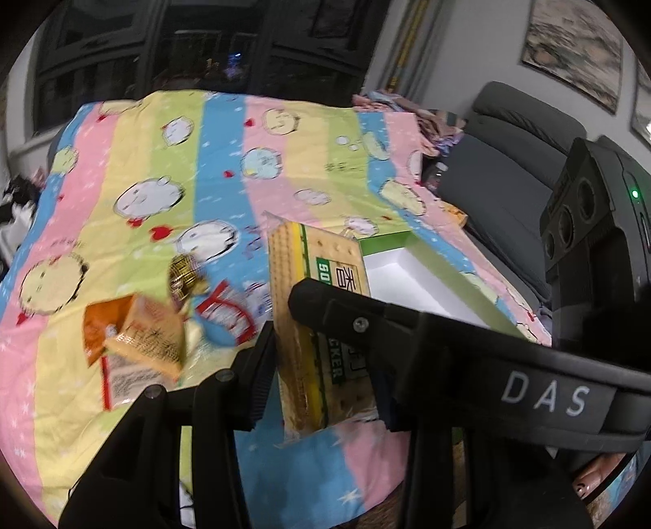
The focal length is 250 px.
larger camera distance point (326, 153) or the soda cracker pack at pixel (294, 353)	point (326, 153)
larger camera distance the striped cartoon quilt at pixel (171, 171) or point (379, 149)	point (379, 149)
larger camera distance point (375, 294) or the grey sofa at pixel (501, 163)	grey sofa at pixel (501, 163)
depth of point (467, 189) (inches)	28
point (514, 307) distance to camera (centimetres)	46
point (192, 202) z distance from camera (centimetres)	43
